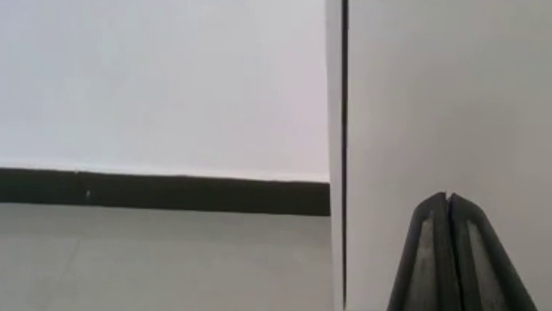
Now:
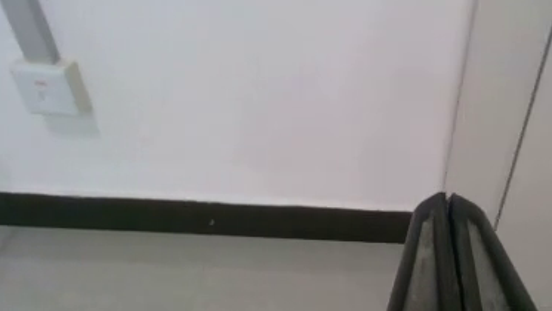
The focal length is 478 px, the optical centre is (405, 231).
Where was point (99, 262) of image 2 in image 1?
out of view
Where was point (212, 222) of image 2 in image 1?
[85, 193]
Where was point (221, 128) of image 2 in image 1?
[67, 87]
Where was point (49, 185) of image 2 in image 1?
out of view
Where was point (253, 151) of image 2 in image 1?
[113, 114]
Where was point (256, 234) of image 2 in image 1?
[138, 206]
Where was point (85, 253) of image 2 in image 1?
out of view
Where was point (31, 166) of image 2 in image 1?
out of view
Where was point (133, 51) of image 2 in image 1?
out of view
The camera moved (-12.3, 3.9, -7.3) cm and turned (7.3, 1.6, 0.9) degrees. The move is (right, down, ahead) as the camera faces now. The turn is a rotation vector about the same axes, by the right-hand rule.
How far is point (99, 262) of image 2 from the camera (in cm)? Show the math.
Same point in image 1: out of view, so can't triangulate
Depth ≈ 53.5 cm
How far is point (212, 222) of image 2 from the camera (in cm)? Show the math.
Same point in image 1: (85, 193)
Lens distortion: small
Without the rotation = (85, 193) rotated by (-7.3, -1.6, -0.9) degrees = (66, 259)
Disparity in x = 66 − 212 = -146 px
Pixels from centre = 66 − 405 = -339 px
Depth = (focal length × move right − pixels from centre × move ahead) ÷ disparity = (478 × (-12.3) − (-339) × (-7.3)) ÷ (-146) = (-5879.4 − 2474.7) ÷ (-146) = -8354.1 ÷ (-146) = 57.2 cm
